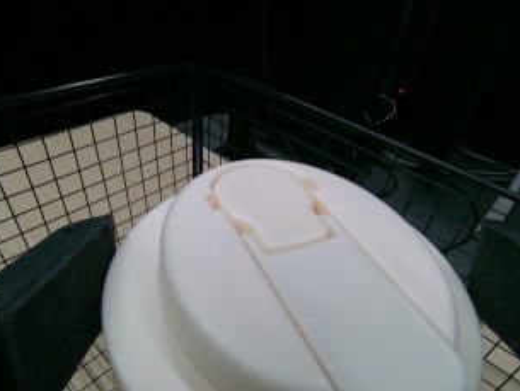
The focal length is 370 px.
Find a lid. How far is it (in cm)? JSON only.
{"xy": [307, 299], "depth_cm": 7.0}
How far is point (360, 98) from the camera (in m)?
1.448
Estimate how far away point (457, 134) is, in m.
1.358
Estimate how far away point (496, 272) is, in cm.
8.2
